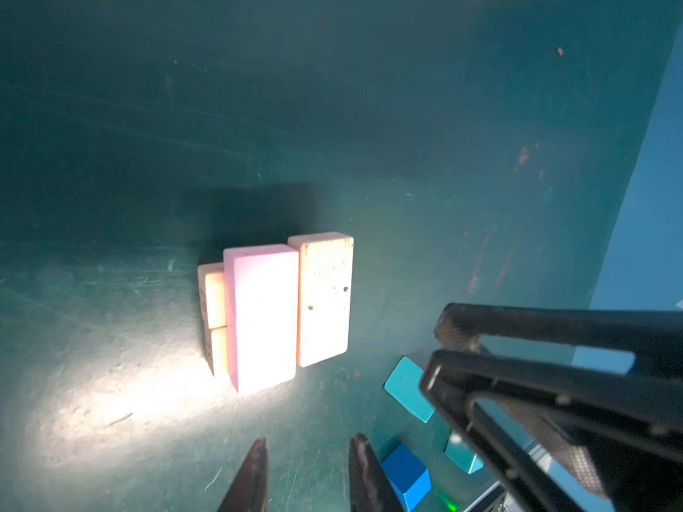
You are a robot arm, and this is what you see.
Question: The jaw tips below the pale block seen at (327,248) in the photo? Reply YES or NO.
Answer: YES

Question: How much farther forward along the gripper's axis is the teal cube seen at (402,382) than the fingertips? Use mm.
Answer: approximately 117 mm

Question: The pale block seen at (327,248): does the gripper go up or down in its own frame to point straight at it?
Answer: up

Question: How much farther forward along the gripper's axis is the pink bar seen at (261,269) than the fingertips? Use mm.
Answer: approximately 51 mm

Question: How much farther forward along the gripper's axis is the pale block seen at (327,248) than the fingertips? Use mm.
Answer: approximately 67 mm

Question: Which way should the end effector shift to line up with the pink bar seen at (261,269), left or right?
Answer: left

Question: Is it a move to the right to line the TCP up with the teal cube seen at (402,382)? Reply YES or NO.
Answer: YES

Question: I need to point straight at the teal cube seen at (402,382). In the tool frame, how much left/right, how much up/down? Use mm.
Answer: 77 mm to the right, then 94 mm down

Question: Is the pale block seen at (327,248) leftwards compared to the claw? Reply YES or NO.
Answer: NO

